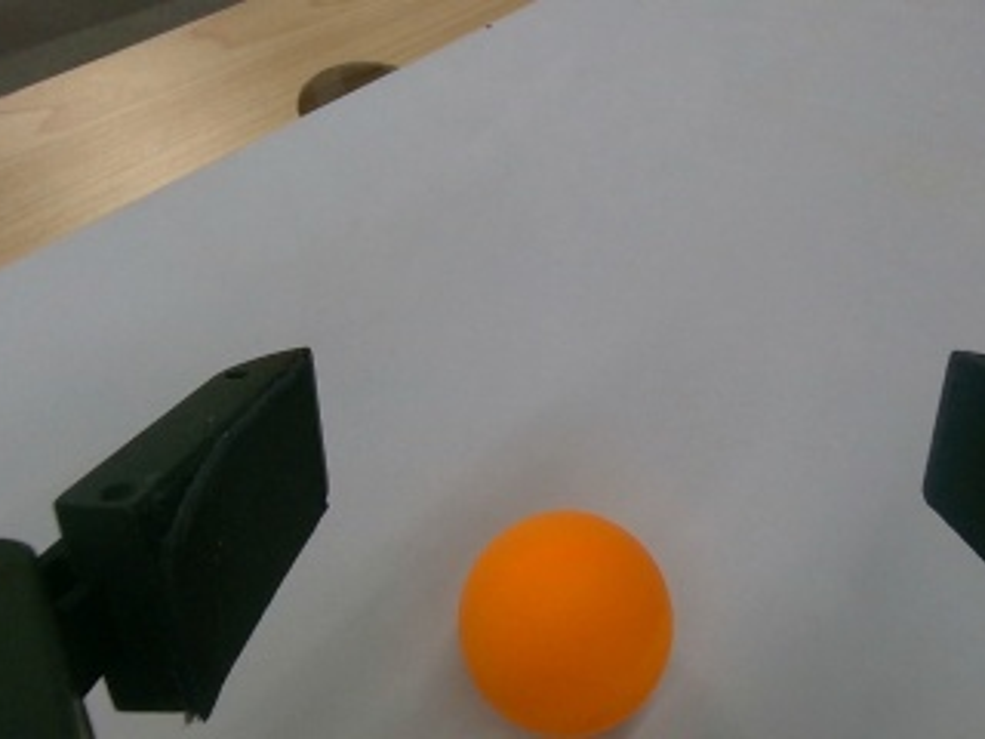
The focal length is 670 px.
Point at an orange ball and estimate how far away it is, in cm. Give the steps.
Position in the image: (564, 617)
Edges: (460, 625), (672, 625)
Apparent span = 672 - 460 = 212 px
Actual span: about 3.9 cm
Distance = focal length * actual span / apparent span = 670 * 3.9 / 212 = 12.3 cm
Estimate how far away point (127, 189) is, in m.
0.227
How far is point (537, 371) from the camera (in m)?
0.178
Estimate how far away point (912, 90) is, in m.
0.258
